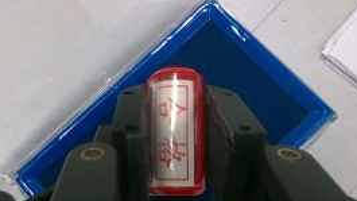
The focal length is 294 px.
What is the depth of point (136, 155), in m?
0.084
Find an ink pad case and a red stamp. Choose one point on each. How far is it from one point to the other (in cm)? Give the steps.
Ink pad case: at (274, 104), depth ≈ 13.9 cm
Red stamp: at (175, 133), depth ≈ 10.2 cm
Difference across the image ≈ 5.1 cm
Depth difference = 13.9 - 10.2 = 3.7 cm
Straight-line distance = √(difference across the image² + depth difference²) = √(5.1² + 3.7²) = 6.3 cm
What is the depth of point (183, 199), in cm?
13.6
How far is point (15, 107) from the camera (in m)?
0.162
